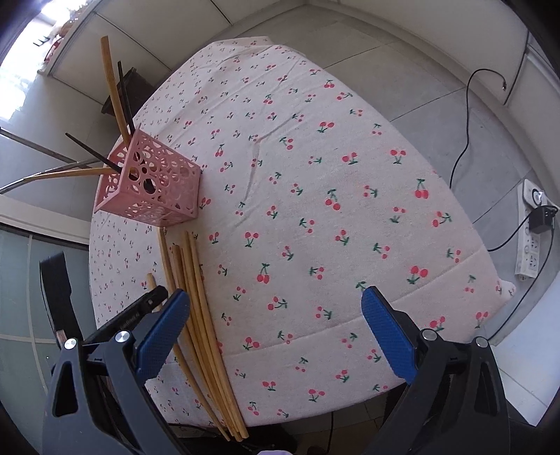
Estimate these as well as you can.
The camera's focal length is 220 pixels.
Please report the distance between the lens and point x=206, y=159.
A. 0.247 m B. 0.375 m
A.
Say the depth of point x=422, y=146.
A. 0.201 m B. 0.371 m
B.
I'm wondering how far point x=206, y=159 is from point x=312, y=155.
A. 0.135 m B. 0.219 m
A.
